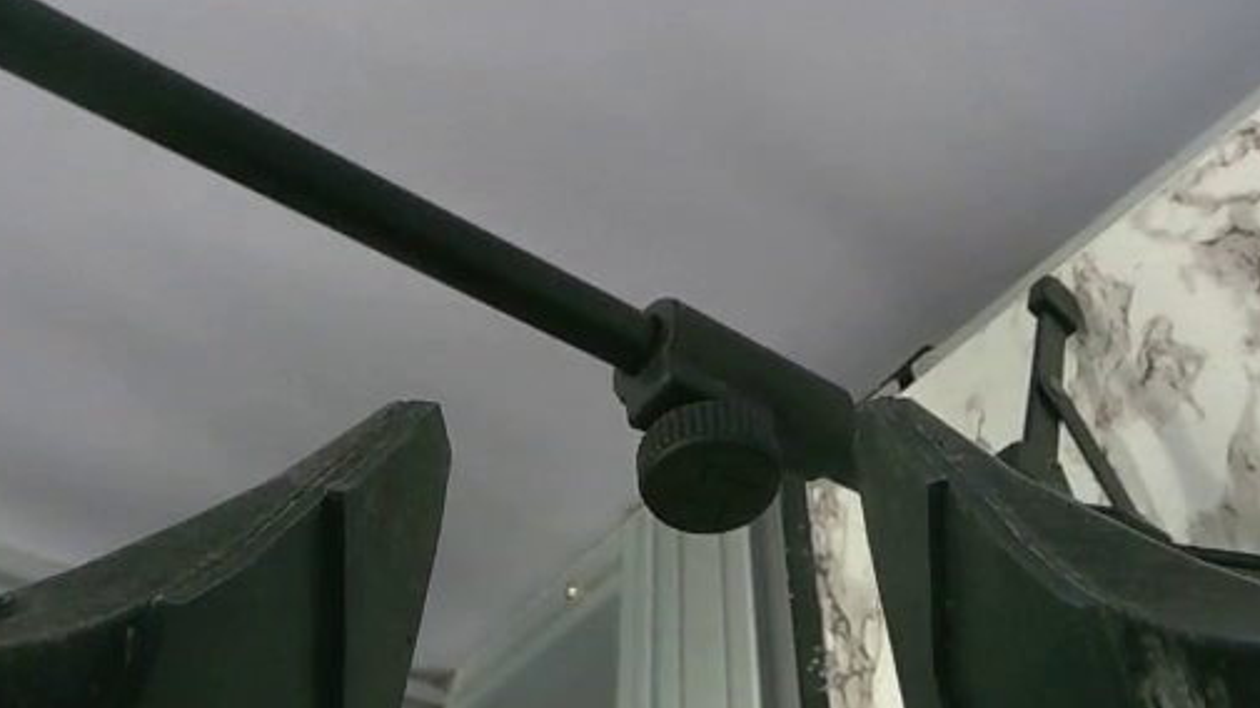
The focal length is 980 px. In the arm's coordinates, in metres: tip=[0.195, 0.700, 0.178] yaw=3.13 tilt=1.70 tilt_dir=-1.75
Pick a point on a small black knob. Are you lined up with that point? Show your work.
Small black knob: pixel (712, 457)
Going straight down, the gripper lands at: (652, 423)
Offset right in the image ≈ 0.005 m
Offset up in the image ≈ -0.007 m
Image right, in the arm's axes = (cos(yaw), sin(yaw)) = (cos(3.13), sin(3.13)) = (-1.000, 0.012)
Image up, in the arm's axes = (-sin(yaw), cos(yaw)) = (-0.012, -1.000)
Move = offset right * image right + offset up * image up = 0.005 * (-1.000, 0.012) + (-0.007) * (-0.012, -1.000) = (-0.005, 0.007) m
Target = tip + move = (0.195, 0.700) + (-0.005, 0.007) = (0.190, 0.707) m
Distance to move = sqrt((-0.005)^2 + 0.007^2) = 0.009 m
Lined up (within 0.02 m)? 0.009 < 0.02, so yes
